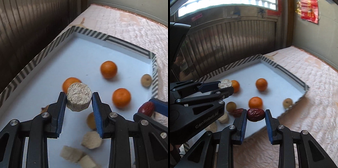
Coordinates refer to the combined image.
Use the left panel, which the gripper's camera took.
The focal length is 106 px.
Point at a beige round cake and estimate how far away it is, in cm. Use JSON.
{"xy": [79, 96], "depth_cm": 11.3}
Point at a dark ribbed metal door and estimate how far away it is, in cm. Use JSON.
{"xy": [3, 30], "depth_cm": 21.3}
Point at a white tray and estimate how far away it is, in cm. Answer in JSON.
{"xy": [90, 48], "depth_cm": 25.3}
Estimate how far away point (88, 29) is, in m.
0.25
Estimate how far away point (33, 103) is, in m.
0.16
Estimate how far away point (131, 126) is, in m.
0.07
